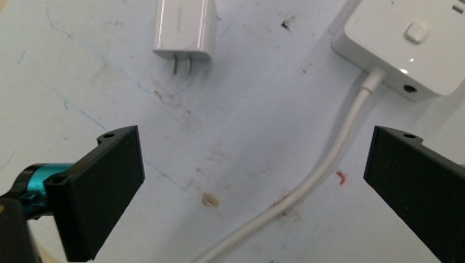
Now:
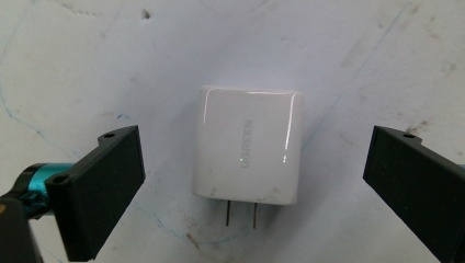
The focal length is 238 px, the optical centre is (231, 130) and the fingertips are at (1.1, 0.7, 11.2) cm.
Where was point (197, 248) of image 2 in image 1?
[161, 99]
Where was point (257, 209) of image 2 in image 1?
[192, 62]
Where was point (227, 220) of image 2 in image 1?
[175, 70]
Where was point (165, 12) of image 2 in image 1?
out of view
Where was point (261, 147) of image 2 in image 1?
[187, 21]
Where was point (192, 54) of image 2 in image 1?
out of view
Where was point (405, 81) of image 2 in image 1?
out of view
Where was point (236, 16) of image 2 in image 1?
out of view
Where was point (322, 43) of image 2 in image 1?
out of view
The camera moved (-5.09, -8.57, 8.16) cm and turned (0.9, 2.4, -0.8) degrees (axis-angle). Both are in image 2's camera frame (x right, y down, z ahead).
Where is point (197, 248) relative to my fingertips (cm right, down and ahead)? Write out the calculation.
Match in image 1: (161, 99)
Lens distortion: small
Corrected for the turn = (161, 99) rotated by (-0.9, -2.4, 0.8) degrees = (151, 101)
Disparity in y = 101 − 248 = -147 px
Pixels from centre = 101 − 130 = -29 px
Depth = (focal length × move down − pixels from centre × move ahead) ÷ disparity = (238 × (-8.57) − (-29) × 8.16) ÷ (-147) = (-2039.66 − (-236.64)) ÷ (-147) = -1803.02 ÷ (-147) = 12.3 cm
Right of the camera = (x − centre x) × depth ÷ focal length = (197 − 231) × 12.3 ÷ 238 = -1.8 cm
Down from the camera = (y − centre y) × depth ÷ focal length = (248 − 130) × 12.3 ÷ 238 = 6.1 cm
From the fingertips = (right, down, depth) − fingertips = (-1.8, 6.1, 12.3) − (1.1, 0.7, 11.2) = (-2.9, 5.4, 1.1) cm
Between the fingers? no
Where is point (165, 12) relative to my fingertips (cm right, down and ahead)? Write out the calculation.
Match in image 1: out of view, so can't triangulate
Depth by eye ≈ 12.7 cm
Right of the camera = (x − centre x) × depth ÷ focal length = (165 − 231) × 12.7 ÷ 238 = -3.5 cm
Down from the camera = (y − centre y) × depth ÷ focal length = (12 − 130) × 12.7 ÷ 238 = -6.3 cm
From the fingertips = (right, down, depth) − fingertips = (-3.5, -6.3, 12.7) − (1.1, 0.7, 11.2) = (-4.6, -7.0, 1.5) cm
Between the fingers? no
